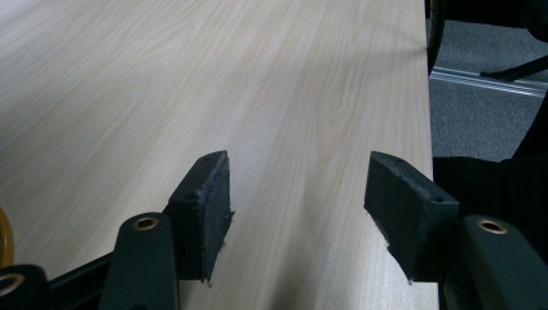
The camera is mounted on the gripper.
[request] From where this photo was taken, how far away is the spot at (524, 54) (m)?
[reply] Maybe 1.375 m.
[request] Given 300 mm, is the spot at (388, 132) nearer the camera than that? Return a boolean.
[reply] True
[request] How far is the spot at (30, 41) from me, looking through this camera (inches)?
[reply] The spot at (30, 41) sits about 11.0 in away.
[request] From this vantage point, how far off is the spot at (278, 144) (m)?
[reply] It's 0.197 m away.
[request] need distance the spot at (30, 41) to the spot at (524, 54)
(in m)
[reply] Straight line: 1.879 m.
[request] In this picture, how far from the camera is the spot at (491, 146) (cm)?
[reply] Somewhere near 103.3 cm.
